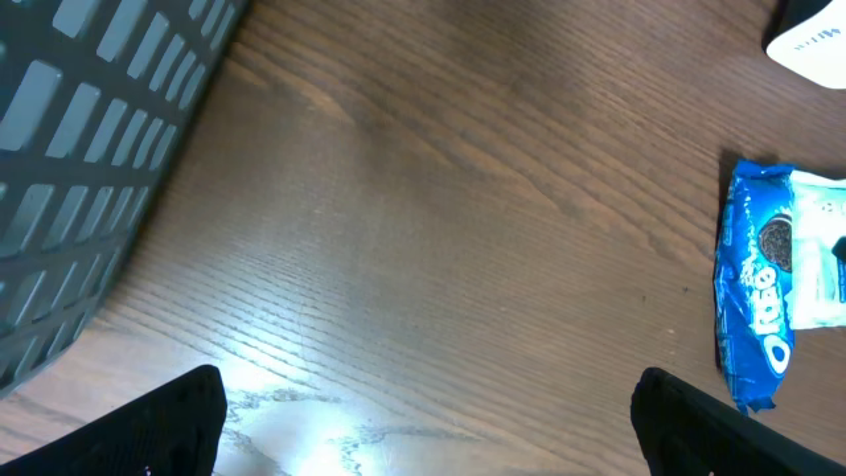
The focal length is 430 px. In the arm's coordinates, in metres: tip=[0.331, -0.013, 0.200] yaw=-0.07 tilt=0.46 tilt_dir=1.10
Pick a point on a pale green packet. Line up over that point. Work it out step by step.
Pale green packet: pixel (817, 296)
Where the gripper would land: (367, 278)
Error right in the image ≈ 0.358 m
Error up in the image ≈ -0.019 m
Image right, in the arm's axes = (cos(yaw), sin(yaw)) = (cos(-0.07), sin(-0.07)) = (0.998, -0.070)
Image up, in the arm's axes = (-sin(yaw), cos(yaw)) = (0.070, 0.998)
Move = error right · image right + error up · image up = 0.358 · (0.998, -0.070) + (-0.019) · (0.070, 0.998) = (0.356, -0.044) m
New position = tip + move = (0.331, -0.013) + (0.356, -0.044) = (0.687, -0.057) m
Length of the move = √(0.356² + (-0.044)²) = 0.359 m
Lined up already (within 0.02 m)? 0.359 ≥ 0.02, so no
